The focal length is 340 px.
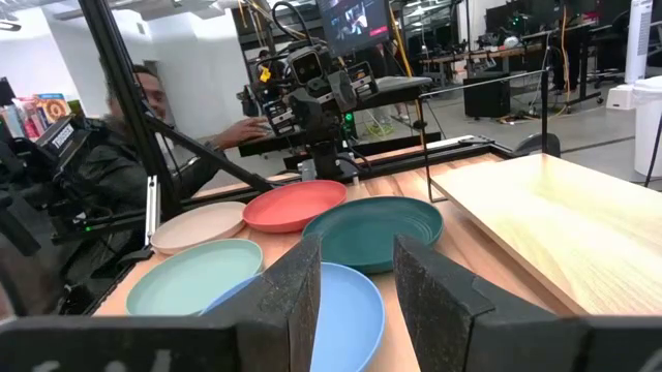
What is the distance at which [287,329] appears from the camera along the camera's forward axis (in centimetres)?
6.1

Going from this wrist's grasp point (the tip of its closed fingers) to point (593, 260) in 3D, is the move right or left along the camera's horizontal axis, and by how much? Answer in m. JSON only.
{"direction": "right", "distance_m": 0.226}

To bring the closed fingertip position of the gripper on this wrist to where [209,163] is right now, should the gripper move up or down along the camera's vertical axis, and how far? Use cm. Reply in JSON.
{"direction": "up", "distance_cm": 7.2}

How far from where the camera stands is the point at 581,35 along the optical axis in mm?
3645

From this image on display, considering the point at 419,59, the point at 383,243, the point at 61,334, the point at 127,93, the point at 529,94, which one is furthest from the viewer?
the point at 419,59

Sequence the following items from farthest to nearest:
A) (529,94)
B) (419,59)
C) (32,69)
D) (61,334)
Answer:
(419,59) → (529,94) → (32,69) → (61,334)

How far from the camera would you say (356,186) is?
2.368ft

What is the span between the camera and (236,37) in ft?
14.152

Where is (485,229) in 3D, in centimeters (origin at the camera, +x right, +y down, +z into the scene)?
(18.3, 4.9, 39.2)

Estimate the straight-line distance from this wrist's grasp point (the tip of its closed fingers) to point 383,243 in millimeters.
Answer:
378

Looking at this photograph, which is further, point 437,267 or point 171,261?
point 171,261

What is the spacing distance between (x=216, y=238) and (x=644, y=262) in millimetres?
554

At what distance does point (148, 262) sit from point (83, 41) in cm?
411.7

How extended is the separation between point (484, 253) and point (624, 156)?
2924mm

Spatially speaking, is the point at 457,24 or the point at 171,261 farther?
the point at 457,24

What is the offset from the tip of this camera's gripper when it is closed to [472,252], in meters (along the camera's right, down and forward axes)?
(0.168, 0.063, 0.312)

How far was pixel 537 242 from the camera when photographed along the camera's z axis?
33.9 cm

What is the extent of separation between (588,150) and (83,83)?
4945 millimetres

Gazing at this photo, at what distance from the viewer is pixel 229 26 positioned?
4.266 m

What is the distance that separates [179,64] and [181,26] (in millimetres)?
462

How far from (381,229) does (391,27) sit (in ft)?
2.694

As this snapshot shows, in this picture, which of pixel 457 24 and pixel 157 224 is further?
pixel 457 24

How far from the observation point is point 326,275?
0.399 m

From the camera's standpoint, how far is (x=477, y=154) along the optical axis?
29.59 inches

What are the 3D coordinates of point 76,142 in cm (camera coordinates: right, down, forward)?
(-62.1, -11.2, 81.1)

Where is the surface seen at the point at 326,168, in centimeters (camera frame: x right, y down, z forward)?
(-0.9, -4.2, 74.7)

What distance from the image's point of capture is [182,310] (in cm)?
42.5
